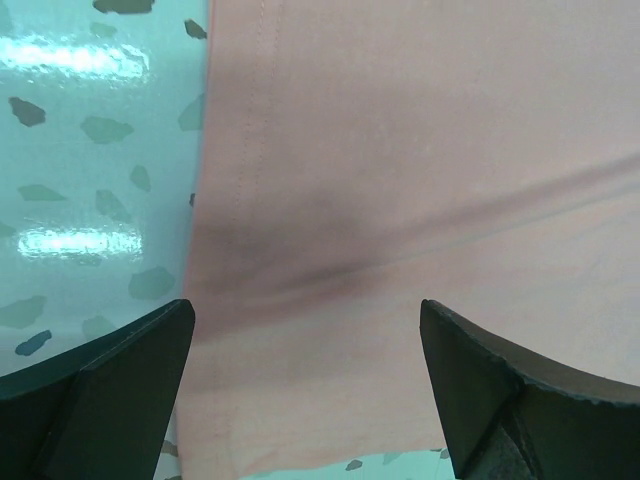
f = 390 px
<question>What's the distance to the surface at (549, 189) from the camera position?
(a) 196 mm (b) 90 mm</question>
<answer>(a) 196 mm</answer>
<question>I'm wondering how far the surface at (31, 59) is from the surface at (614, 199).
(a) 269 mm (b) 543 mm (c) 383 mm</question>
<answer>(a) 269 mm</answer>
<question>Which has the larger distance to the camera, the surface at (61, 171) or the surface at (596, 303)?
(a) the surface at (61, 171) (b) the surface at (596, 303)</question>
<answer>(b) the surface at (596, 303)</answer>
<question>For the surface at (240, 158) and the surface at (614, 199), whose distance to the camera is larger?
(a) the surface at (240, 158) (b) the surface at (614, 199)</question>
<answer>(b) the surface at (614, 199)</answer>
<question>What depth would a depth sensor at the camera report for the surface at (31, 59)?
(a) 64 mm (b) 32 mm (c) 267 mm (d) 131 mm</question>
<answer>(d) 131 mm</answer>
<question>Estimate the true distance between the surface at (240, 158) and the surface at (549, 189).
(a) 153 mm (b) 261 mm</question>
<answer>(a) 153 mm</answer>
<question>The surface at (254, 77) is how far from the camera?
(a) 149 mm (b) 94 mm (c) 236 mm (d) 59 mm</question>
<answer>(a) 149 mm</answer>
